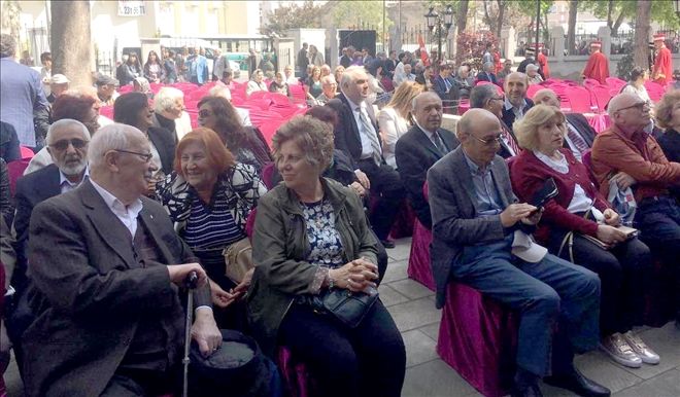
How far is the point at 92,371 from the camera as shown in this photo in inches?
96.3

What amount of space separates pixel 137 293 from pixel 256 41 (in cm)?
3618

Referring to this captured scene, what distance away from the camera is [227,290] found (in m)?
3.57

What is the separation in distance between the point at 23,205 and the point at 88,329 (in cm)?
123

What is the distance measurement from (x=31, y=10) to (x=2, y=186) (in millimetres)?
57274

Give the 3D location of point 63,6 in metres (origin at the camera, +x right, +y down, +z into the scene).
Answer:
(-4.06, -2.82, 10.02)

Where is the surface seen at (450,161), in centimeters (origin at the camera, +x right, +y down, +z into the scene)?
(61, -20, 375)

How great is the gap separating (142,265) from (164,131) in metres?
2.80

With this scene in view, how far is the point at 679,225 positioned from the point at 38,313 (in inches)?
150

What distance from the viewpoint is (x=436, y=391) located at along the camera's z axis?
11.9ft

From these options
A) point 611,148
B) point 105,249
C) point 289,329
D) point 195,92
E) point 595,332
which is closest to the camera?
point 105,249

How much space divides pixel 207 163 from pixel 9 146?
226 centimetres

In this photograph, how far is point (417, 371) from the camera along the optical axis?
381cm

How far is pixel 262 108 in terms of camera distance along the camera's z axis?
8.84m

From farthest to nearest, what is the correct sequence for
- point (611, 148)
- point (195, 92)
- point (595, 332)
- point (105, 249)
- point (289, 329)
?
point (195, 92)
point (611, 148)
point (595, 332)
point (289, 329)
point (105, 249)

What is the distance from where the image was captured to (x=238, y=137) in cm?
477

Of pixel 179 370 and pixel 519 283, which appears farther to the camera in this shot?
pixel 519 283

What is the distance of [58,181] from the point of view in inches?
140

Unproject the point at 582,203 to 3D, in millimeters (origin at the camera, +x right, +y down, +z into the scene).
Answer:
(1465, 28, 4121)

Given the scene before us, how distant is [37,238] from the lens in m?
2.50

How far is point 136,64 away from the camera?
2008 cm

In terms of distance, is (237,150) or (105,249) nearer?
(105,249)

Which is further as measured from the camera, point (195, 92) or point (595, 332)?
point (195, 92)
